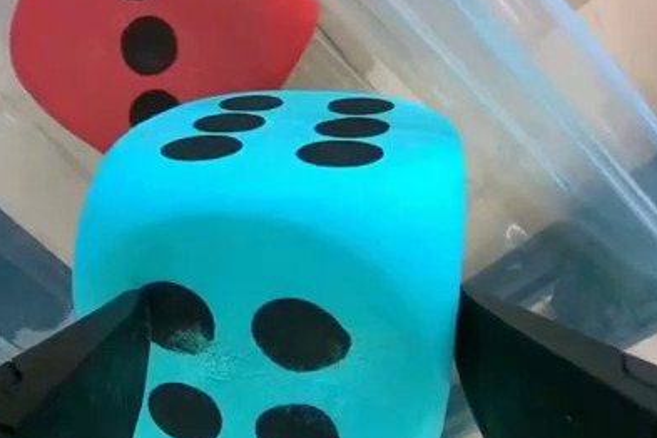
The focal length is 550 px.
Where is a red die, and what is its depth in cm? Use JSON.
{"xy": [161, 37], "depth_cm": 16.6}
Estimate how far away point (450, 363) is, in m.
0.101
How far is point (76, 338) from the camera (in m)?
0.082
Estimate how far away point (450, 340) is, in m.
0.099
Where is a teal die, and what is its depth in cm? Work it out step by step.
Location: (271, 290)
Opposite edges: (74, 275), (457, 311)
Size in pixels = sqrt((457 - 74)**2 + (311 - 275)**2) = 385 px
Actual size ~ 7.5 cm
Depth = focal length * actual size / size in pixels = 550 * 7.5 / 385 = 10.7 cm
